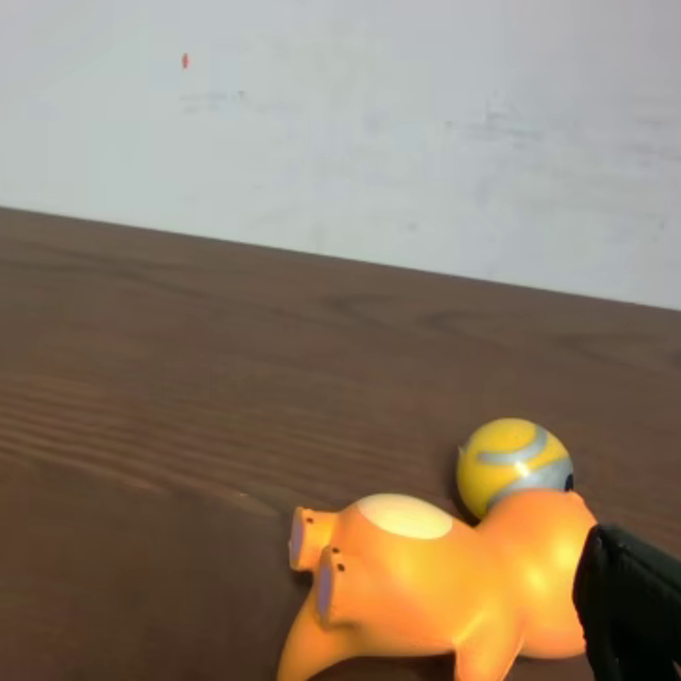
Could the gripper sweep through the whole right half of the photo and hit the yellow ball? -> yes
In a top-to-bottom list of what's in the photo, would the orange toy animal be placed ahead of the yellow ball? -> no
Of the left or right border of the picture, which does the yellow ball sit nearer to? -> right
